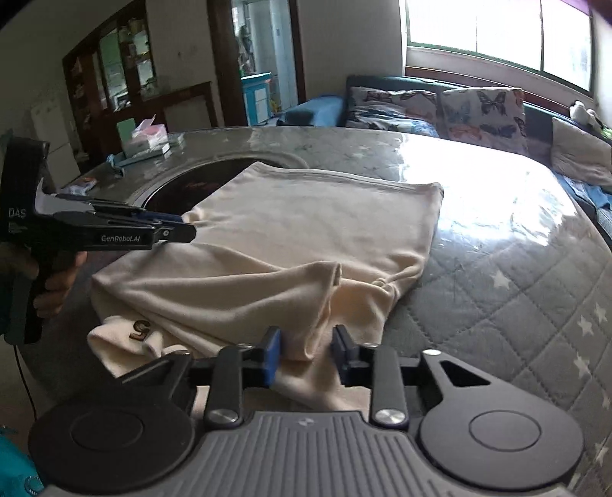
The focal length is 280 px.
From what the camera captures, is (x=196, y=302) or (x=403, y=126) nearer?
(x=196, y=302)

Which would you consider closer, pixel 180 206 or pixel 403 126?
pixel 180 206

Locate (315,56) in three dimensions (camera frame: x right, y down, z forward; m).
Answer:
(0.066, -1.567, 1.711)

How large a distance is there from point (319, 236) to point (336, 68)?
2060 millimetres

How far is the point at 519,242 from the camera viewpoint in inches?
9.70

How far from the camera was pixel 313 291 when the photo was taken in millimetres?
170

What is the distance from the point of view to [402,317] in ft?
0.634

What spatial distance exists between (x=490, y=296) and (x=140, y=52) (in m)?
3.699

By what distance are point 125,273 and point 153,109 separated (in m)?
2.741

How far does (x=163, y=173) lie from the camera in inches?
18.62

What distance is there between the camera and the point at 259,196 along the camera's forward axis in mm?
341

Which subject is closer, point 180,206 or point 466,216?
point 466,216

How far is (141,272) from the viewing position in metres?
0.221

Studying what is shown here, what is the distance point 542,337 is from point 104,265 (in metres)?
0.436

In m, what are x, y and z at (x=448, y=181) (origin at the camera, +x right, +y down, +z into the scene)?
(0.201, -0.119, 0.355)

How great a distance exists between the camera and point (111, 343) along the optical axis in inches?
6.28

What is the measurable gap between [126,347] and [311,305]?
0.131 m

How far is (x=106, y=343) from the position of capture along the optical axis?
0.523 feet

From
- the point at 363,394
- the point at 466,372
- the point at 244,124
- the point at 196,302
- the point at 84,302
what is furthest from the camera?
the point at 244,124

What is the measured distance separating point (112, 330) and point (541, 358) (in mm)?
312

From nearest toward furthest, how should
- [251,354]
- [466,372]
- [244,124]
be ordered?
[466,372], [251,354], [244,124]

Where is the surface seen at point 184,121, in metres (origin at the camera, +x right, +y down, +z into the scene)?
(-1.187, -1.399, 2.315)

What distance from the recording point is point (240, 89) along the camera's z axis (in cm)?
229.3
